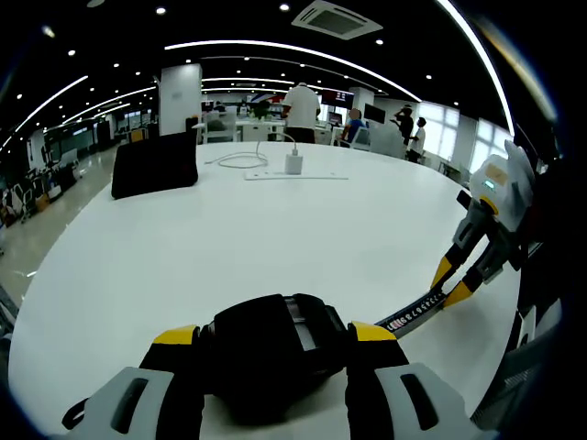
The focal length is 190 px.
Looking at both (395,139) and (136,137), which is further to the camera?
(136,137)

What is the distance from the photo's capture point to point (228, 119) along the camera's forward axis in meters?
2.577

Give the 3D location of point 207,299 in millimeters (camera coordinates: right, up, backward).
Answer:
(-74, -66, -177)

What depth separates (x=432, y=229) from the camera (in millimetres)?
343

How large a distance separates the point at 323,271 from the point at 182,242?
0.188m

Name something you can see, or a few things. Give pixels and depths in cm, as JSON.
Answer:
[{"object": "blade", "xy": [412, 317], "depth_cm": 16.0}, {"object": "black tape measure case", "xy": [274, 345], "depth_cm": 7.2}]

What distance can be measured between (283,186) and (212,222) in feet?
0.668

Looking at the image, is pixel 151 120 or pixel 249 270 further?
pixel 151 120

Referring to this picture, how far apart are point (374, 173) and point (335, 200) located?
15.23 inches

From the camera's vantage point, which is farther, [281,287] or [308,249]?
[308,249]

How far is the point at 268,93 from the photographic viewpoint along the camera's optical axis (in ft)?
16.997

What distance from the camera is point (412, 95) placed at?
3.840 meters

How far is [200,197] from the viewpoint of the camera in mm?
360

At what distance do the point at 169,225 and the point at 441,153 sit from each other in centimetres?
633.1

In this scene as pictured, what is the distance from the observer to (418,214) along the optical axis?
0.403 metres

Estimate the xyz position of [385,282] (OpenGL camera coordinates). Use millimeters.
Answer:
(127, -62, -213)

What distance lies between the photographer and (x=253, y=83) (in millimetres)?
4972

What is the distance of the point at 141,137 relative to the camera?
4.093 meters
